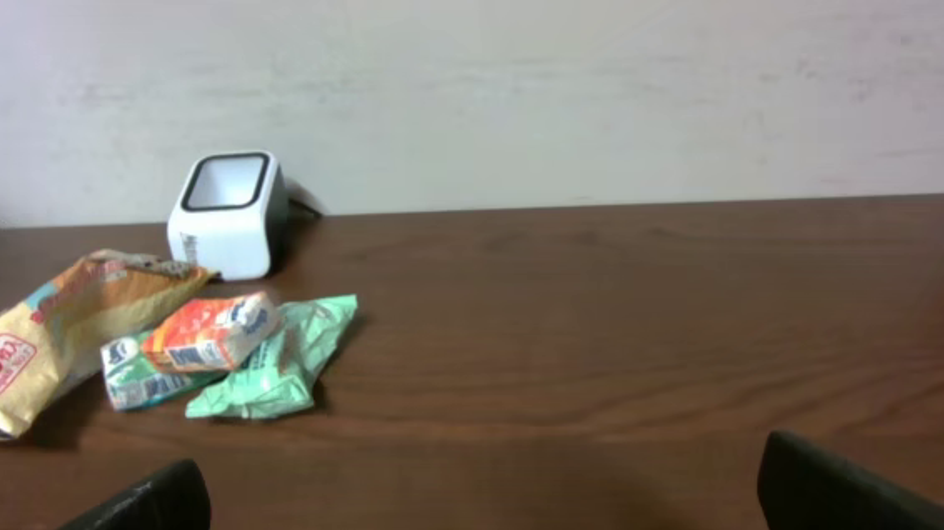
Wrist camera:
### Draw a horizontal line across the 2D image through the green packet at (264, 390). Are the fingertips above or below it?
Below

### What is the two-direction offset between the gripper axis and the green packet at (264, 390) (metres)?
Left by 0.124m, then down by 0.115m

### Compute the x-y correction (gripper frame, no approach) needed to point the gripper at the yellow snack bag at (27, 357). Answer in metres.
Left by 0.268m, then down by 0.096m

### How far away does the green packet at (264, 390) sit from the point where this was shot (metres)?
About 0.325m

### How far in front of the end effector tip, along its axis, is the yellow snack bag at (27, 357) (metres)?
About 0.206m

